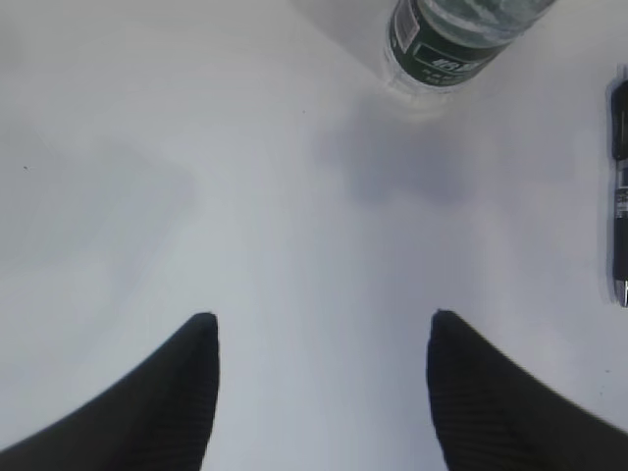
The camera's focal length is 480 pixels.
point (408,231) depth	27.9 cm
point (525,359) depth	28.0 cm
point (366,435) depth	27.4 cm
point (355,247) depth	27.7 cm
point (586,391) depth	28.2 cm
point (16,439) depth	26.4 cm
